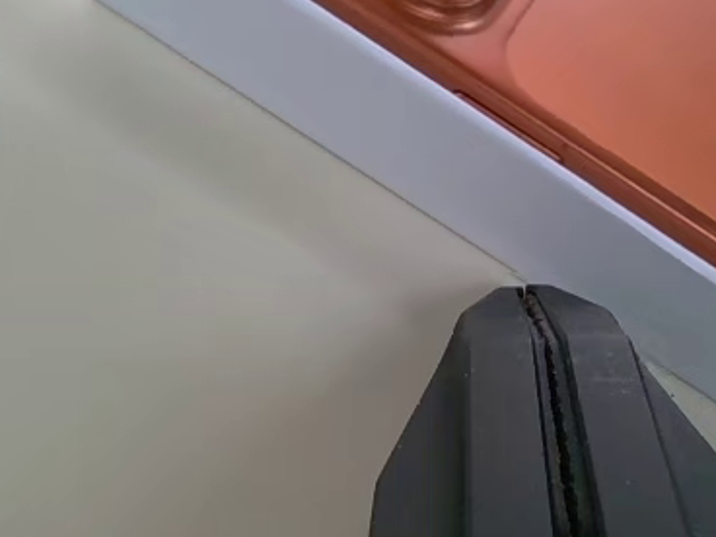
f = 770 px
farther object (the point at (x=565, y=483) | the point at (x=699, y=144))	The point at (x=699, y=144).
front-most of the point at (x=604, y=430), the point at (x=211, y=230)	The point at (x=604, y=430).
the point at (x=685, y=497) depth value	60 mm.
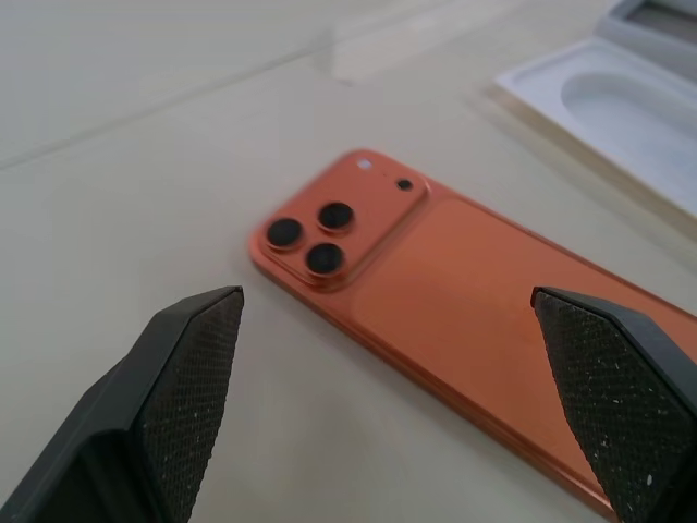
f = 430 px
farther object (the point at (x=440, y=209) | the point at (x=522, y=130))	The point at (x=522, y=130).
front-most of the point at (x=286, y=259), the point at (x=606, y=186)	The point at (x=286, y=259).
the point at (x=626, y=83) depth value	241 mm.
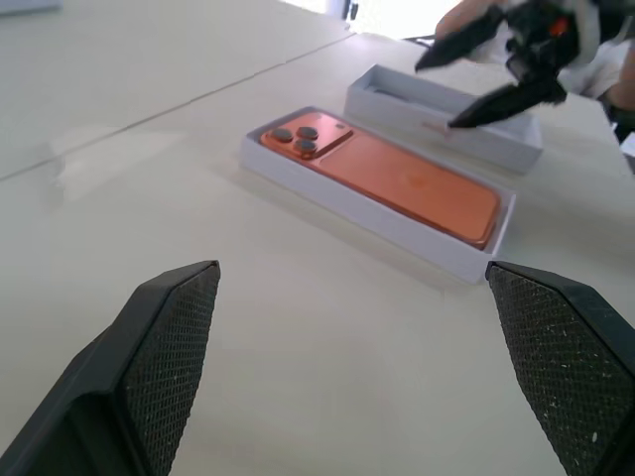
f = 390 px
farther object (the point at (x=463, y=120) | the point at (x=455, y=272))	The point at (x=463, y=120).
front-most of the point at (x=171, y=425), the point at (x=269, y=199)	The point at (x=171, y=425).
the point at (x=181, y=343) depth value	75 mm.
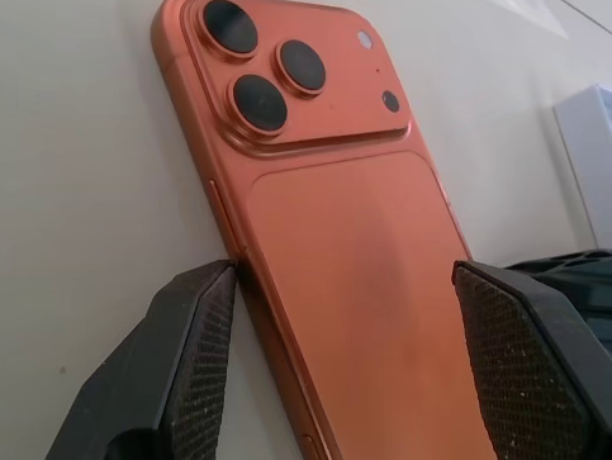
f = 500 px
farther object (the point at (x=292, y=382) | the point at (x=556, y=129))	The point at (x=556, y=129).
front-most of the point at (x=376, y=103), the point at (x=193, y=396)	The point at (x=193, y=396).
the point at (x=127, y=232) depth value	95 mm.
